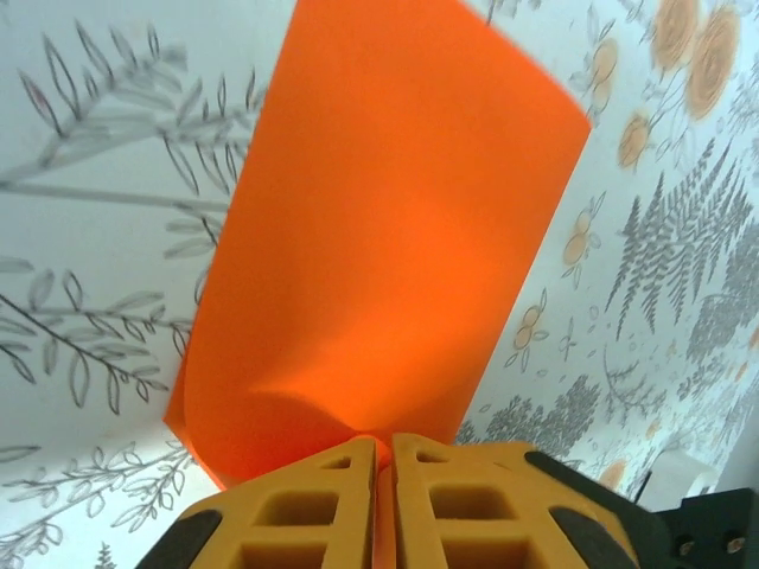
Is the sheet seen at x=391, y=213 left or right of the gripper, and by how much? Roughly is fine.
2 mm right

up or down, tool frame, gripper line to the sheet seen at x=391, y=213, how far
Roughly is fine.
39 mm up

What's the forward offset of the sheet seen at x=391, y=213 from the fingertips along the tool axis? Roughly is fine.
approx. 37 mm

